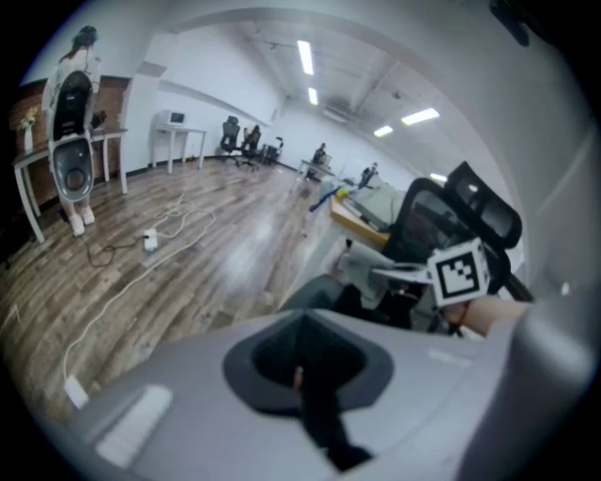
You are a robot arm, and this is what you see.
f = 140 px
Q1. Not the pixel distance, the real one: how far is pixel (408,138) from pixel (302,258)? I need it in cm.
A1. Approximately 564.1 centimeters

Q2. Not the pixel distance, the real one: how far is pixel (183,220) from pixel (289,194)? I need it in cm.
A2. Approximately 213.3 centimeters

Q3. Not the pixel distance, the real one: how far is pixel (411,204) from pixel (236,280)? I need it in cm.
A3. Approximately 106.1 centimeters

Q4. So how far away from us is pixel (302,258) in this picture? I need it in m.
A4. Approximately 1.405 meters

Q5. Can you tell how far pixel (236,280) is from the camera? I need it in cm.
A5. Approximately 92.5 centimeters

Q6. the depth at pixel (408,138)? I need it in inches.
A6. Approximately 137.8 inches

